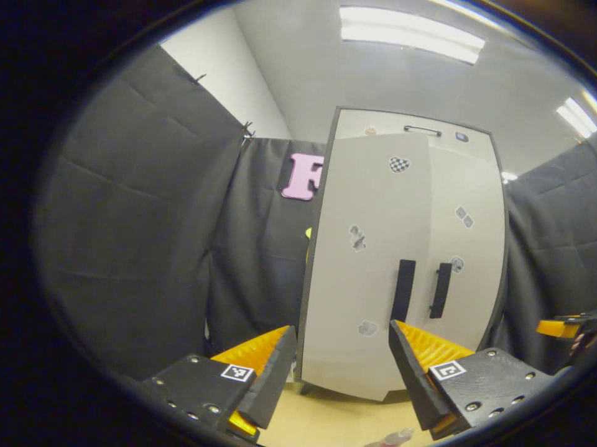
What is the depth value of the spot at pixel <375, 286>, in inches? 16.4 inches.
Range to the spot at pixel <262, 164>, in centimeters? 120.1 centimeters.
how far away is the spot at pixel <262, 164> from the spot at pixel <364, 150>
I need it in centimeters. 84.5 centimeters.
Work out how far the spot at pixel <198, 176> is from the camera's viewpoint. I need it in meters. 0.943 meters.
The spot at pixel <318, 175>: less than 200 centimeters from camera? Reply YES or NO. YES.
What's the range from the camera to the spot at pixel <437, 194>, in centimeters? 41.5 centimeters.
